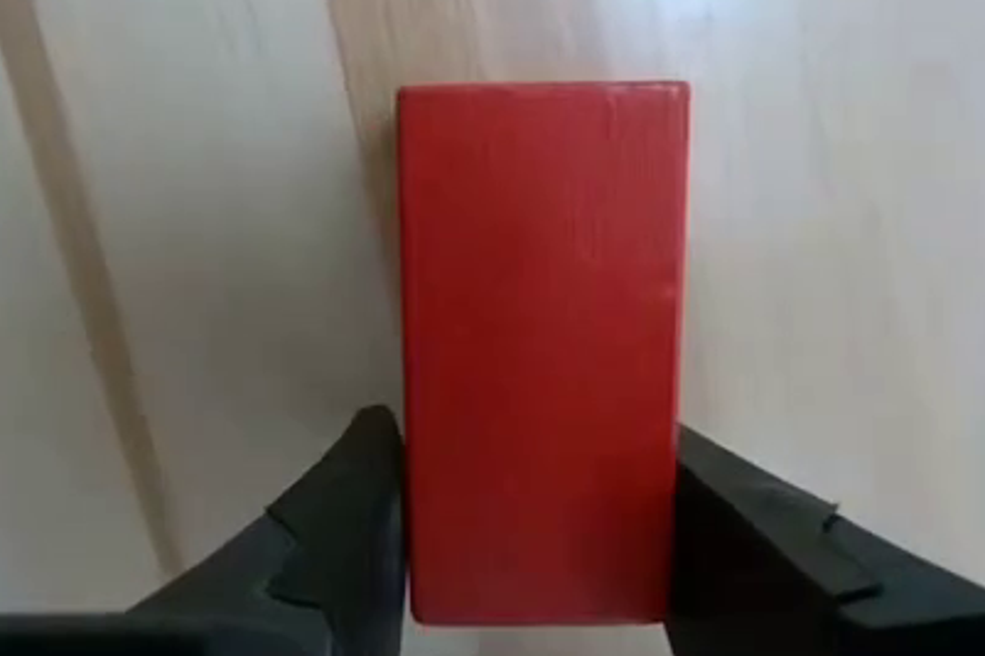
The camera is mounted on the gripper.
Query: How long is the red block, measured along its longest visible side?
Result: 5.6 centimetres.
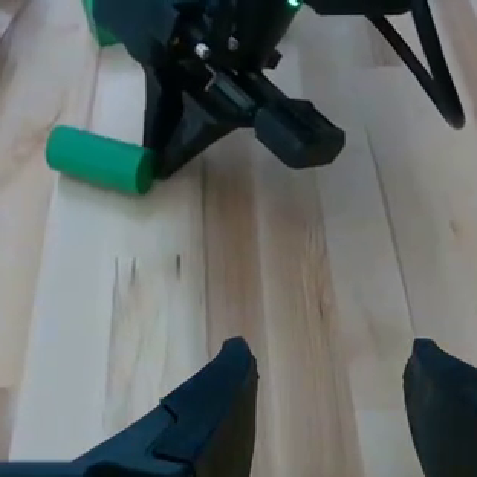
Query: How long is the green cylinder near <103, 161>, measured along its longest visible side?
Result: 6.8 centimetres.
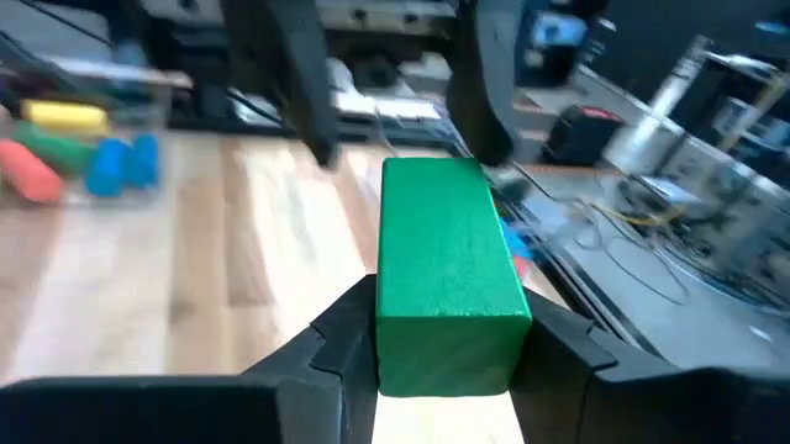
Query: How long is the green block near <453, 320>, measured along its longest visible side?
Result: 6.4 centimetres.
